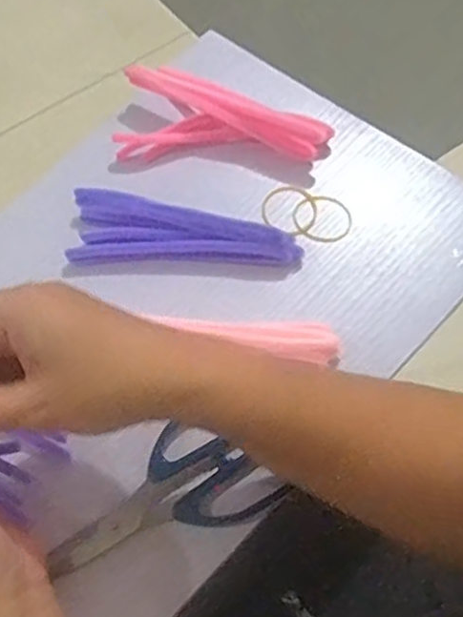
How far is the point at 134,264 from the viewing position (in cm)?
44.1

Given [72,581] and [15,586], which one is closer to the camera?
[15,586]

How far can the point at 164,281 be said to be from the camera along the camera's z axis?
44.0 cm

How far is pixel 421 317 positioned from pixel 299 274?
8.0 cm

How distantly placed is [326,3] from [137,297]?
1958mm

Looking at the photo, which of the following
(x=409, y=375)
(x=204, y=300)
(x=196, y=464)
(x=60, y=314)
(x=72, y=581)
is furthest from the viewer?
(x=409, y=375)

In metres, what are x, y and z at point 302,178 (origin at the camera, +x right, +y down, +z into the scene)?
(0.047, -0.088, 0.478)

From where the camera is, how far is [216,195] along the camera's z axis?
1.578ft

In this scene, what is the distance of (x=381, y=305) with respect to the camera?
42.8 centimetres

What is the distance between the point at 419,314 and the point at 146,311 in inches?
6.78

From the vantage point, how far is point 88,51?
1.46 meters

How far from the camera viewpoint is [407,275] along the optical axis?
43.8 cm

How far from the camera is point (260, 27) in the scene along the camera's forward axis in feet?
7.18

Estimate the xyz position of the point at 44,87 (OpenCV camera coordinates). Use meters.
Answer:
(-0.397, -0.464, 1.421)

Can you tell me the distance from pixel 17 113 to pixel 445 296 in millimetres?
1188

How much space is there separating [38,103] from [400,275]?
115.9 cm

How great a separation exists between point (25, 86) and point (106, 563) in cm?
129.1

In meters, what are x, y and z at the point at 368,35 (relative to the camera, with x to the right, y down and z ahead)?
(0.417, -0.842, 2.224)

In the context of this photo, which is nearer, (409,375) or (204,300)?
(204,300)

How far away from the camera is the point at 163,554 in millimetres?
356

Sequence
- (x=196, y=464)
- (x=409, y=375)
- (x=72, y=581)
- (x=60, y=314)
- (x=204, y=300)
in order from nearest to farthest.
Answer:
(x=60, y=314)
(x=72, y=581)
(x=196, y=464)
(x=204, y=300)
(x=409, y=375)

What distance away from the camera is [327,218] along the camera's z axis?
0.46 metres
